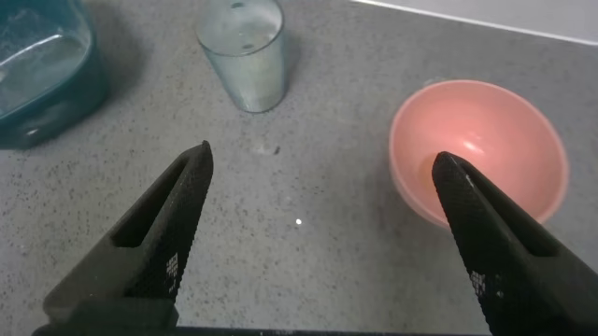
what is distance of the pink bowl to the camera approx. 30.6 cm
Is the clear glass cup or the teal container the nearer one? the clear glass cup
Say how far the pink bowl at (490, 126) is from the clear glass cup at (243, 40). approx. 26.6 cm
